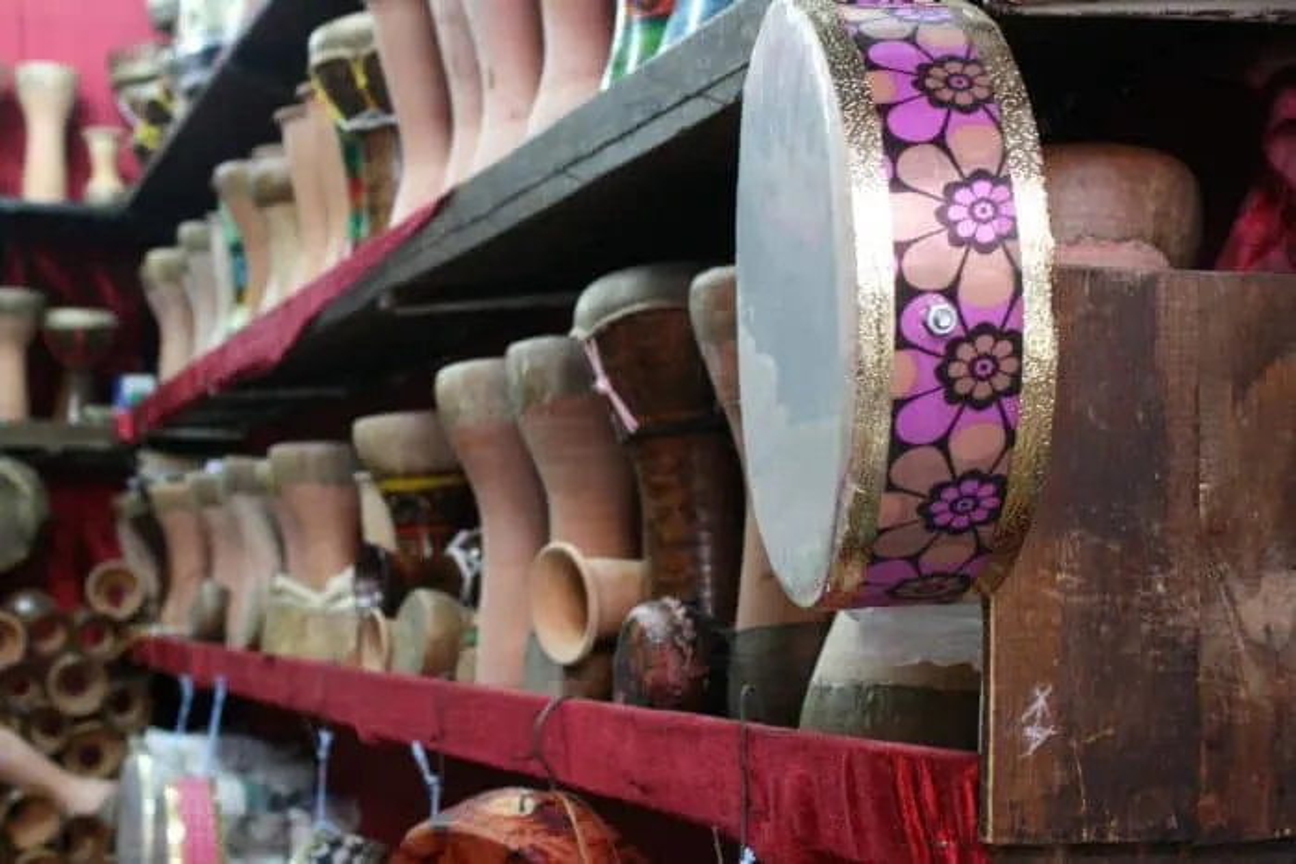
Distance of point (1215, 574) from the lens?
That's 8.5 ft.
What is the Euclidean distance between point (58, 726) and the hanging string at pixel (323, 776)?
Close to 6.8 ft.
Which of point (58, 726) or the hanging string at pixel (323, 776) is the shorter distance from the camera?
The nearer one is the hanging string at pixel (323, 776).
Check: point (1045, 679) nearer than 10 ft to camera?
yes
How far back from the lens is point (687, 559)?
10.8 ft, roughly.
